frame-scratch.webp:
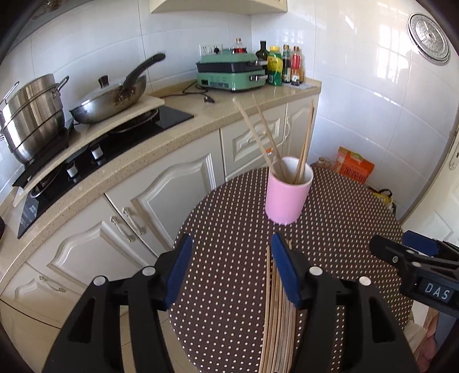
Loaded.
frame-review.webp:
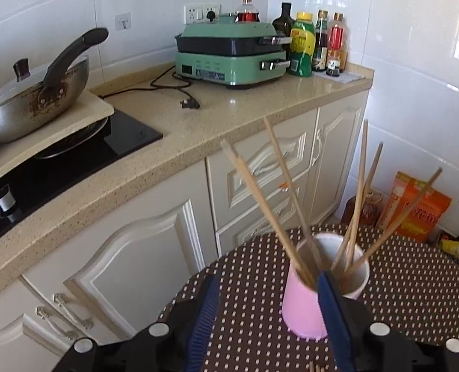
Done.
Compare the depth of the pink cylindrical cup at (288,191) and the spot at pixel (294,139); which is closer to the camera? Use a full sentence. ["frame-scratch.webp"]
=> Between the spot at pixel (294,139) and the pink cylindrical cup at (288,191), the nearer to the camera turns out to be the pink cylindrical cup at (288,191).
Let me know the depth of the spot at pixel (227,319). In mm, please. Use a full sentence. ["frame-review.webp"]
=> The spot at pixel (227,319) is at a depth of 291 mm.
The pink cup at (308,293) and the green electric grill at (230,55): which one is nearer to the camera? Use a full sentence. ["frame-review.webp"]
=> Comparing the pink cup at (308,293) with the green electric grill at (230,55), the nearer to the camera is the pink cup.
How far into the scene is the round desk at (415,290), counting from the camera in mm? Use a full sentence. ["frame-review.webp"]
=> Measured from the camera, the round desk at (415,290) is 286 mm away.
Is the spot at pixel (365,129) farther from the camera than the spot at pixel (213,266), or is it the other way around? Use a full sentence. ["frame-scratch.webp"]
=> Out of the spot at pixel (365,129) and the spot at pixel (213,266), the one further from the camera is the spot at pixel (365,129).
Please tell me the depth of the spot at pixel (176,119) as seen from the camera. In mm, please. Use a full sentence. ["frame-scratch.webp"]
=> The range from the camera to the spot at pixel (176,119) is 512 mm.
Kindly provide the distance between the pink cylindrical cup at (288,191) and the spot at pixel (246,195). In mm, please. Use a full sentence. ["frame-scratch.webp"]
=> The 3D distance between the pink cylindrical cup at (288,191) and the spot at pixel (246,195) comes to 136 mm.
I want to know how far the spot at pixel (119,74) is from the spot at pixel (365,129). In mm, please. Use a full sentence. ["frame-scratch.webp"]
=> As the crow flies, the spot at pixel (119,74) to the spot at pixel (365,129) is 1362 mm.
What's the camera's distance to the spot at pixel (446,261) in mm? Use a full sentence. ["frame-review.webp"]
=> From where the picture was taken, the spot at pixel (446,261) is about 312 mm away.
